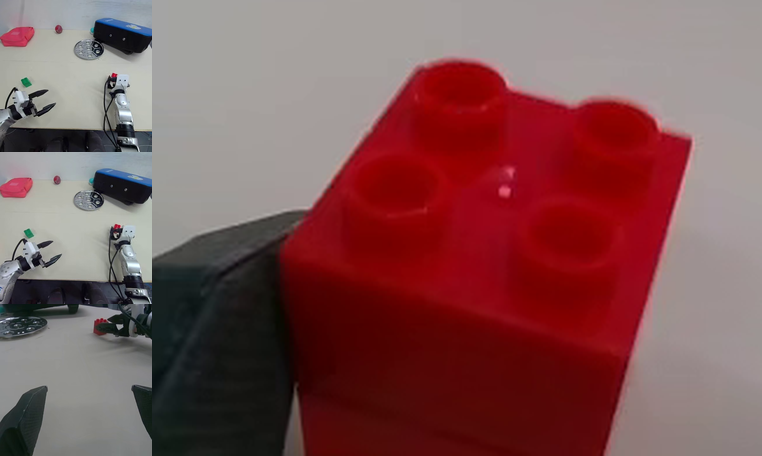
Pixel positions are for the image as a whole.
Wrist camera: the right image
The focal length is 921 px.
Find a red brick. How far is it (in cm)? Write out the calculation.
Position in the image: (488, 308)
Edges: (282, 250), (632, 348)
Size in pixels = √((632 − 282)² + (348 − 250)²) = 363 px
Real size ≈ 3.1 cm
Depth = focal length × real size / size in pixels = 921 × 3.1 / 363 = 7.9 cm
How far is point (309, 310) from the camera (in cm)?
8.3
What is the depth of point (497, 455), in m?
0.086
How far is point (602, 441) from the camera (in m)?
0.083
